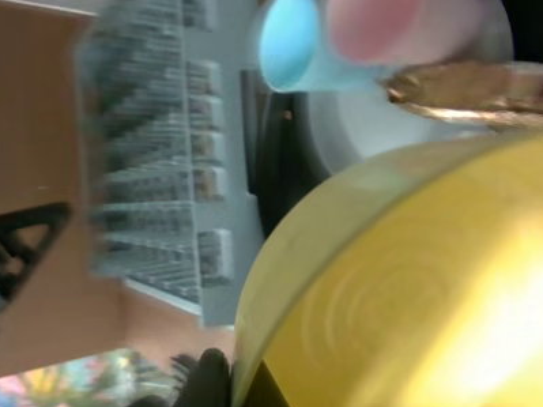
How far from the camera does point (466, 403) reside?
13.7 centimetres

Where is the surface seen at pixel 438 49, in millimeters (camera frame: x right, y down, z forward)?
(113, -104, 312)

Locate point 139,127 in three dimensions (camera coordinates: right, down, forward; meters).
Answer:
(-0.201, -0.115, 0.656)

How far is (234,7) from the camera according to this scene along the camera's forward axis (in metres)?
0.52

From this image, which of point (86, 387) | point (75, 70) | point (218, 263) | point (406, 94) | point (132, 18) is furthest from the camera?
point (86, 387)

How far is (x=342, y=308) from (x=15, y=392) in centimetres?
238.4

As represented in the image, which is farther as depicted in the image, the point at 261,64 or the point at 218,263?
the point at 218,263

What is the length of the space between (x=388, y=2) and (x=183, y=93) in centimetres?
27.5

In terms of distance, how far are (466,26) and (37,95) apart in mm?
904

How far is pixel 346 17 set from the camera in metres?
0.30

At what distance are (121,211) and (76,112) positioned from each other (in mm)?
357

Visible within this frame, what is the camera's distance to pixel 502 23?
0.979ft

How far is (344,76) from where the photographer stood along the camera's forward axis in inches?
13.78

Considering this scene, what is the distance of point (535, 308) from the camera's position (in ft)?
0.44

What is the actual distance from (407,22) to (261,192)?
28.3 cm

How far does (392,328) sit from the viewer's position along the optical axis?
0.14 metres

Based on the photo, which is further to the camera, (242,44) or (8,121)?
(8,121)

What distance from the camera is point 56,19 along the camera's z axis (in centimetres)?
97.1

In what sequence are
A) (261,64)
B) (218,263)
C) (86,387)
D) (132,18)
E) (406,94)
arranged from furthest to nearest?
(86,387) → (132,18) → (218,263) → (261,64) → (406,94)

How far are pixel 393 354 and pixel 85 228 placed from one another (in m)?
0.96

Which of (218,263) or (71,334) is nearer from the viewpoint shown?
(218,263)

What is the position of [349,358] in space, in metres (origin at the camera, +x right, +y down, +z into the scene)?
(0.023, 0.046, 0.132)

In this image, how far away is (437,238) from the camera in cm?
13.0
